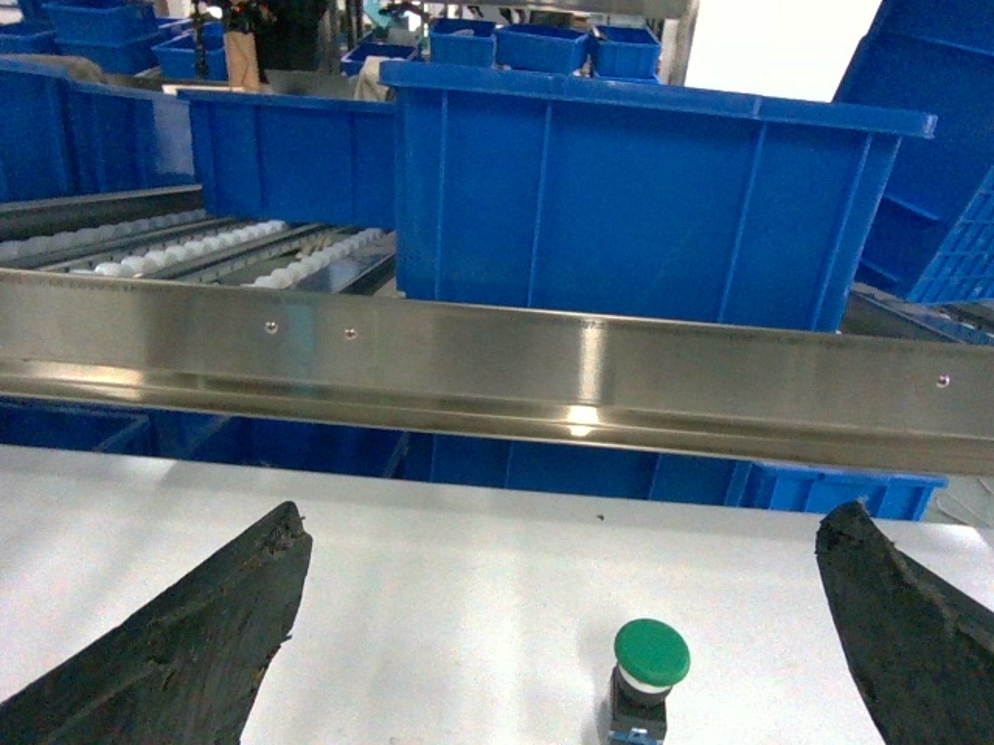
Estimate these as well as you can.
Can you tell how far the container located at (271,154) is from the camera (inches)? Round it.

about 35 inches

Determine whether the green button located at (649,651) is narrower than 2 inches. (Y/N)

Y

The green button located at (649,651) is how far from the camera (inches)? Round it.

about 12 inches

How far are the container located at (271,154) and the green button located at (649,651) from each other (inches)? Round it.

about 33 inches

